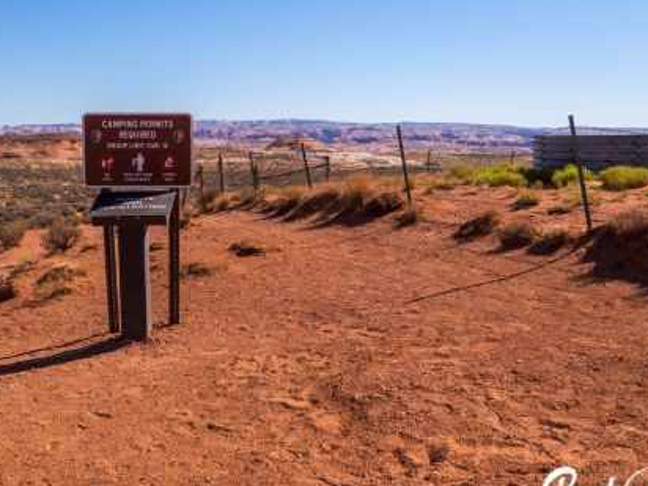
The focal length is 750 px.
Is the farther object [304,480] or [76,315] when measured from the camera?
[76,315]

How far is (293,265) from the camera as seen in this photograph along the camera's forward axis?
485 inches

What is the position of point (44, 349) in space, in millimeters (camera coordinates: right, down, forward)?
(-3088, 1183, 8375)

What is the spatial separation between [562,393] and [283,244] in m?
8.96

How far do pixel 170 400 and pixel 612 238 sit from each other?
7009 mm

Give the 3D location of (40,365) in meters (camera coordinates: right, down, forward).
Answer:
(-2.89, 1.25, 7.71)

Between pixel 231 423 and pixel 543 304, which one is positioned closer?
pixel 231 423

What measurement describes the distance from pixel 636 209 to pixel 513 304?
3.56 meters

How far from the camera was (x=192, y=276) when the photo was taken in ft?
39.2

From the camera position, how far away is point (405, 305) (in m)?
9.09

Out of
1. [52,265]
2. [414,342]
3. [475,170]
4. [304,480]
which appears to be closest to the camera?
[304,480]

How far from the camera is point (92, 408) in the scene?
6.27m

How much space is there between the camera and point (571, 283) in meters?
9.40

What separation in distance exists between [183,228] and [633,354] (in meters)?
13.2

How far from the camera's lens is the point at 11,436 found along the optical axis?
5.74m

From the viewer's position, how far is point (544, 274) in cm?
1001

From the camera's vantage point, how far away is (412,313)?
28.5 feet

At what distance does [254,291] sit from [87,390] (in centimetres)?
408

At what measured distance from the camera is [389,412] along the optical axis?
5.69 meters

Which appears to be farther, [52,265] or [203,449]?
[52,265]

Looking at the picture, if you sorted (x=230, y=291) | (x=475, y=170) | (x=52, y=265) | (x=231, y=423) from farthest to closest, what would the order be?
(x=475, y=170), (x=52, y=265), (x=230, y=291), (x=231, y=423)

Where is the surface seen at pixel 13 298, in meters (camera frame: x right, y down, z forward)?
(-4.59, 0.81, 11.20)

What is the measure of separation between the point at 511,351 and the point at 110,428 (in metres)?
3.61
